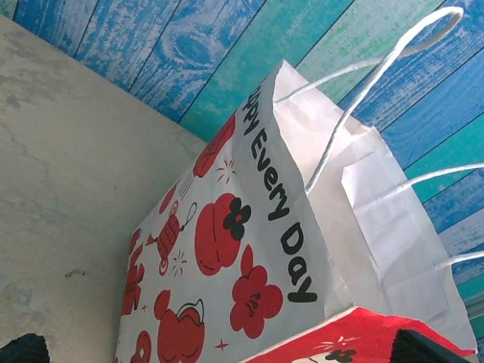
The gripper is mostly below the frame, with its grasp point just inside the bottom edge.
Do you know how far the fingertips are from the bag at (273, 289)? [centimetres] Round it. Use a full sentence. The gap from the gripper tips to the bag at (273, 289) is around 10 cm.
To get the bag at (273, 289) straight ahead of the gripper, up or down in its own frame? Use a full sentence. In gripper coordinates, the vertical direction toward the bag at (273, 289) is down.
